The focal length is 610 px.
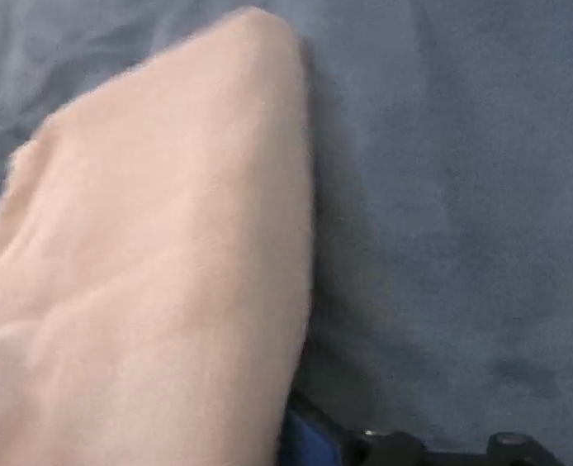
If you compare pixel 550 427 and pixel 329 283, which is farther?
pixel 329 283

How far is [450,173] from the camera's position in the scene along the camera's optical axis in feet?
0.503

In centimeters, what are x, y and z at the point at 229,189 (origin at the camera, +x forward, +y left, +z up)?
(14.6, 1.4, 1.0)

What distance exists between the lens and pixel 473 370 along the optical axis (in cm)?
13.4

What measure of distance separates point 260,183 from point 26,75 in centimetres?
34.9

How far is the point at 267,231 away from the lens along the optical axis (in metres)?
0.142

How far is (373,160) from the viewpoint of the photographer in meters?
0.173

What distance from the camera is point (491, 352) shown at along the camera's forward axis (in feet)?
0.434

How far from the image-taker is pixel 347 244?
0.163 meters

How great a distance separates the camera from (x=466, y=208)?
0.483 feet

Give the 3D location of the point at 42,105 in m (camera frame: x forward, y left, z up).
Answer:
(0.390, 0.164, 0.089)

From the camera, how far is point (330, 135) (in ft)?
0.567

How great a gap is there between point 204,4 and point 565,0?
18.9cm

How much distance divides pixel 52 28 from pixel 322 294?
0.353 m

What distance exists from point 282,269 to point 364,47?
0.280 feet

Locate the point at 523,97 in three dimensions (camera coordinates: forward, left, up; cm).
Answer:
(14.3, -6.0, 3.3)

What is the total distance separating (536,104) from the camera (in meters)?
0.140

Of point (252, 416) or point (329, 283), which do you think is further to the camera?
point (329, 283)

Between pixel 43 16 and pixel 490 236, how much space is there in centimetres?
41.4

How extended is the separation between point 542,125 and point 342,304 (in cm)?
6.8
